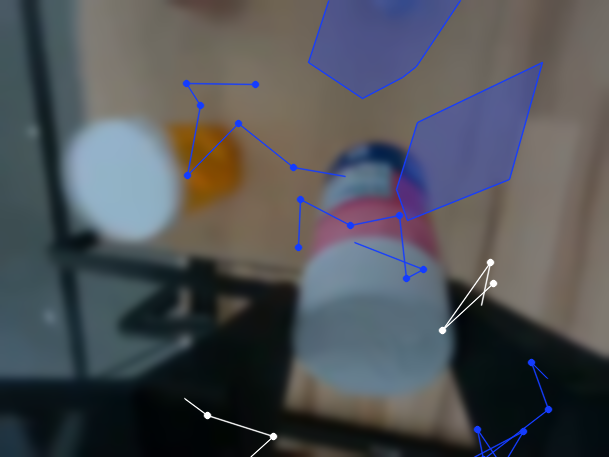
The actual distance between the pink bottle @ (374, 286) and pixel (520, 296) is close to 302 mm.
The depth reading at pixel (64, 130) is 1386 mm.
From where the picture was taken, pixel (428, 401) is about 381 mm away.
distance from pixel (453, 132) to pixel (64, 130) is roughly 1416 mm
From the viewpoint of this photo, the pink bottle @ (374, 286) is 85 mm away.
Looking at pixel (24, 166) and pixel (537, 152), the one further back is pixel (24, 166).
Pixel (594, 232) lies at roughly 303 mm from the camera.
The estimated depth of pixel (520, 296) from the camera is 332 mm.
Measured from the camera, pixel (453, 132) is 314 mm away.
